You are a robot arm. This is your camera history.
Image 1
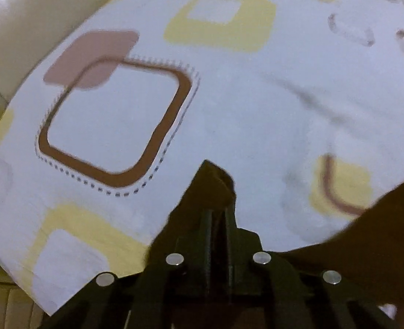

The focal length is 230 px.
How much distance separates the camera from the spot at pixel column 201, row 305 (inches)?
2.6
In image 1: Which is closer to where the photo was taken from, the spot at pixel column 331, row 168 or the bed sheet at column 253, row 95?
spot at pixel column 331, row 168
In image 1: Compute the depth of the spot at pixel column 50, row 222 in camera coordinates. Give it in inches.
9.6
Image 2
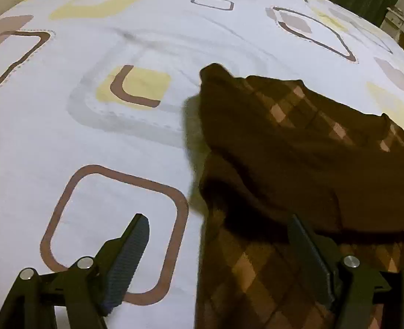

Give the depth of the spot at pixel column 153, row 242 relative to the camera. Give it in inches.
6.1
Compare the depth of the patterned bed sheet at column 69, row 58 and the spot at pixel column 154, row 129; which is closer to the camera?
spot at pixel column 154, row 129
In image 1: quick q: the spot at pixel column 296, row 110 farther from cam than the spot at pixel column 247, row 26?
no
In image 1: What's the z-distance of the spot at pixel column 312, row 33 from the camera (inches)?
13.7
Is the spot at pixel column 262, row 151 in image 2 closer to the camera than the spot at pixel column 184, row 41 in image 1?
yes
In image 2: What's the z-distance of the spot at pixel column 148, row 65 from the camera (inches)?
10.7
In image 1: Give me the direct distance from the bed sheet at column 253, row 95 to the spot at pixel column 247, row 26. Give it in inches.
7.3
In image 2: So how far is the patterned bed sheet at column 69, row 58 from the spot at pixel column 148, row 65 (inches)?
5.1
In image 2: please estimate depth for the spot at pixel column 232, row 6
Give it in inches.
18.1
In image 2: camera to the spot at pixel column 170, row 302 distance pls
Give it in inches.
5.2
